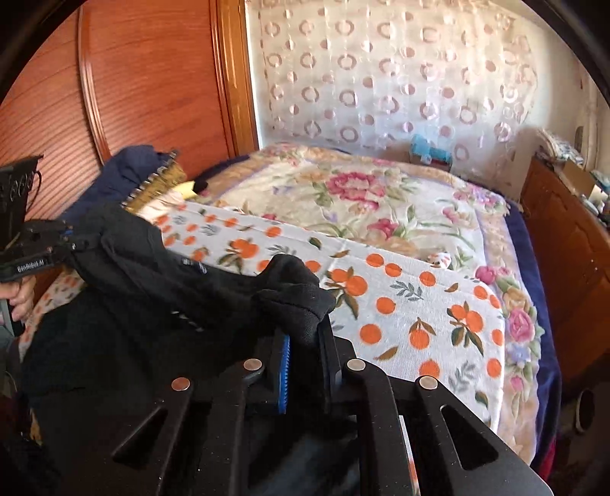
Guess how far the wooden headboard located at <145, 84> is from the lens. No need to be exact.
Around 22 inches.

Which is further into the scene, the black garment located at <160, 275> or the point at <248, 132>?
The point at <248, 132>.

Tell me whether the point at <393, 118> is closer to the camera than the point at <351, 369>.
Nope.

